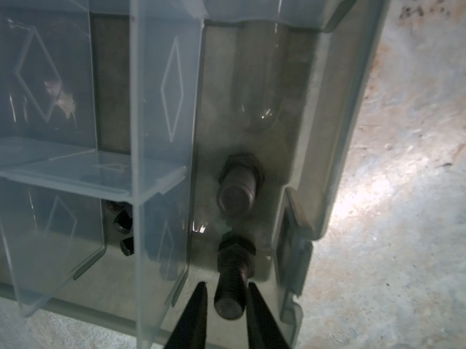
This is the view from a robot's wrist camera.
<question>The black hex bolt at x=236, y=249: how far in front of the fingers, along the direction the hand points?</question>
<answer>2.4 centimetres.</answer>
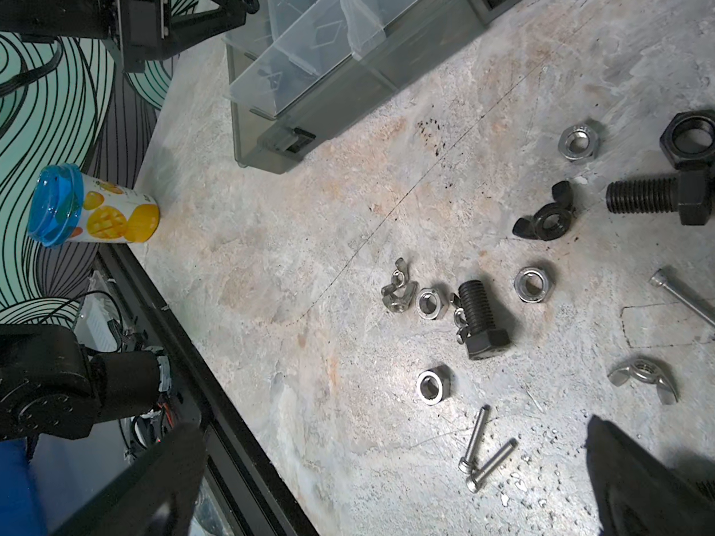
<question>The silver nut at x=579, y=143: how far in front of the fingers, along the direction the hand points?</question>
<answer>15.4 centimetres.</answer>
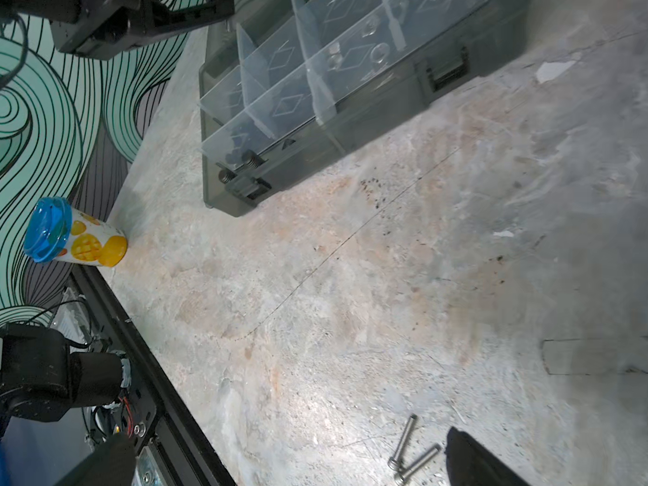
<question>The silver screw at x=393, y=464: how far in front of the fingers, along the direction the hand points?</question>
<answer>7.7 centimetres.</answer>
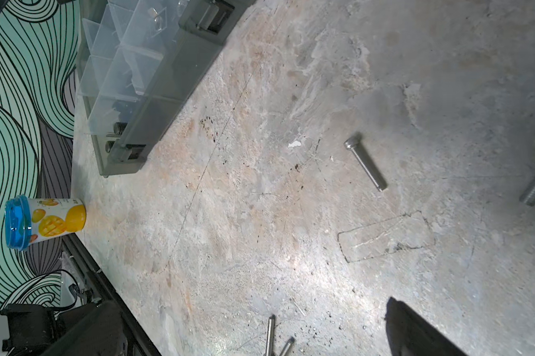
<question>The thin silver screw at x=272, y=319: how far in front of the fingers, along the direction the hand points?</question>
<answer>8.1 centimetres.</answer>
